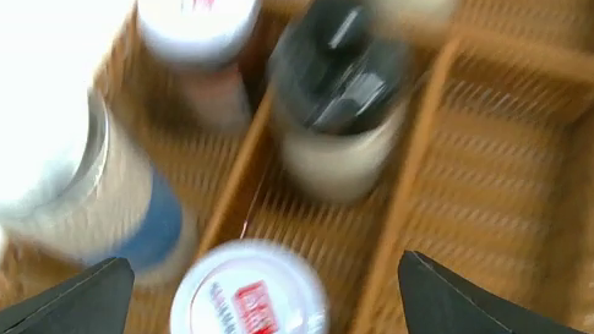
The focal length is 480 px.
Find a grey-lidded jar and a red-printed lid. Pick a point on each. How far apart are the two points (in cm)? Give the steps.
Grey-lidded jar: at (339, 76), depth: about 19.5 cm
Red-printed lid: at (249, 308), depth: about 18.9 cm
Gap across the image: about 10.0 cm
Depth gap = 19.5 - 18.9 = 0.6 cm
Straight-line distance = sqrt(gap across the image^2 + depth gap^2) = sqrt(10.0^2 + 0.6^2) = 10.0 cm
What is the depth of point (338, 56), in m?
0.19
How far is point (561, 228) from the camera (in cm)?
26.3
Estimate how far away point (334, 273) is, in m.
0.29
